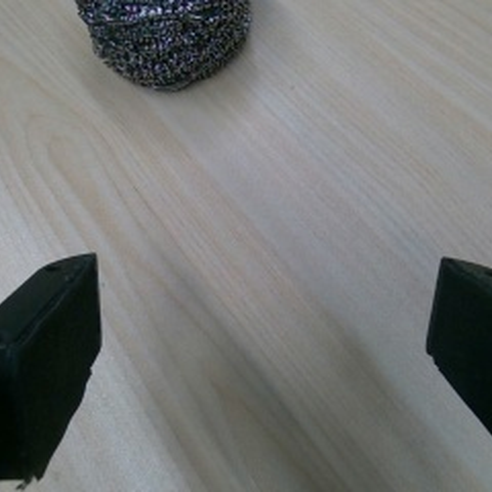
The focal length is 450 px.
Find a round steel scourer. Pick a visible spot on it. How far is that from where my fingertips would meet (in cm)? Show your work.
Where the fingertips would meet: pixel (255, 271), depth: about 11.2 cm
Round steel scourer: pixel (165, 42), depth: about 13.9 cm
Ahead = object depth - fingertip depth = 13.9 - 11.2 = 2.7 cm
Right of the fingertips: about -2.6 cm
Down from the fingertips: about -7.0 cm
Total distance = sqrt(ahead^2 + right^2 + down^2) = sqrt(2.7^2 + (-2.6)^2 + (-7.0)^2) = 7.9 cm
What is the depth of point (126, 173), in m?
0.155
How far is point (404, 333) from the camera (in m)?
0.131
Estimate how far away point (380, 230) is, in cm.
14.1
